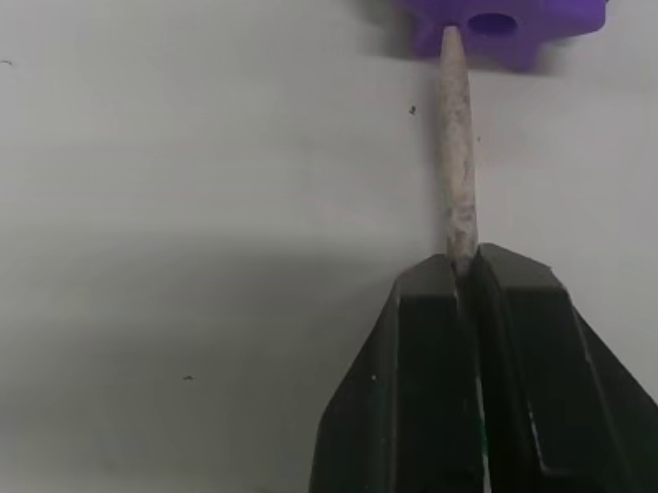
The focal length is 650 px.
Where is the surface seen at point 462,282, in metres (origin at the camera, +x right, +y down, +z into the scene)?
(0.019, 0.005, 0.093)

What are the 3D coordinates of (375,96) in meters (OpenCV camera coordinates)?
(0.008, -0.026, 0.110)

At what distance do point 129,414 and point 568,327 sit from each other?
0.215ft

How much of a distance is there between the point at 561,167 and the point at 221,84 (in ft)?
0.20

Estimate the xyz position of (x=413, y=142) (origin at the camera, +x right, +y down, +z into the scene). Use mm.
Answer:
(14, -18, 108)

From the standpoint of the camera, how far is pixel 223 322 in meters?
0.10

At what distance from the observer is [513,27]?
10.1 cm

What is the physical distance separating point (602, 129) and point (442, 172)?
0.102 feet

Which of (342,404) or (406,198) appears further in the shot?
(406,198)

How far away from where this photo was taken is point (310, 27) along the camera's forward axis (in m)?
0.11

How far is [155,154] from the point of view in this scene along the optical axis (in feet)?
0.36

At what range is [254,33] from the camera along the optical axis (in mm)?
114

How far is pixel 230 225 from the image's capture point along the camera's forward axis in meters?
0.11

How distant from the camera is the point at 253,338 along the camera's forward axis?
103 millimetres

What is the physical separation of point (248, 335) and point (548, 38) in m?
0.07

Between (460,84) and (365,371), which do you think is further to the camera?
(460,84)

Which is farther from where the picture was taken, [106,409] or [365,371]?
[106,409]

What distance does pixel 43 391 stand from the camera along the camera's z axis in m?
0.10

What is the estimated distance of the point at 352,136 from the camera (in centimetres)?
10.9

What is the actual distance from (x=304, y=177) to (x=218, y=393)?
0.04 metres
